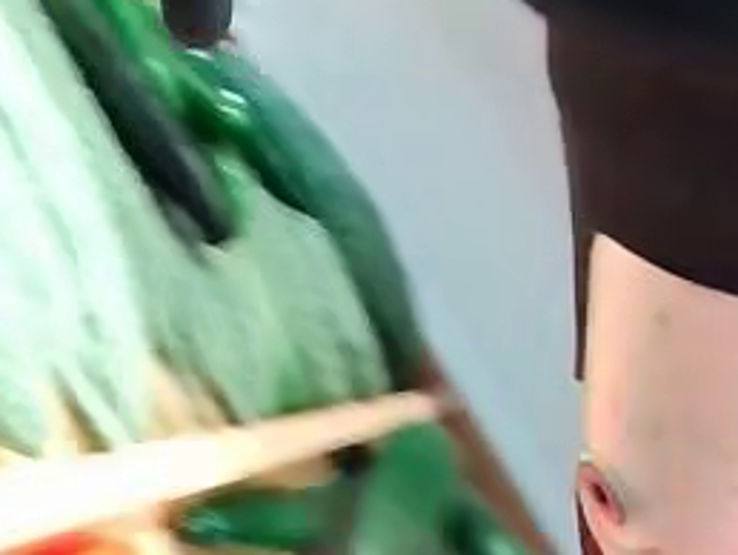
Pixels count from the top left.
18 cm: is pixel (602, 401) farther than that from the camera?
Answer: no
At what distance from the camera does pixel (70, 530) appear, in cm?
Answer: 23.1 cm
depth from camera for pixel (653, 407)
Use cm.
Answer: 8.3 cm
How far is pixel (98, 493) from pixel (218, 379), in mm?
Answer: 77 mm
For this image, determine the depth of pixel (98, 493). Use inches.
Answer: 9.3 in
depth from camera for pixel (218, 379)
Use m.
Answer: 0.308 m
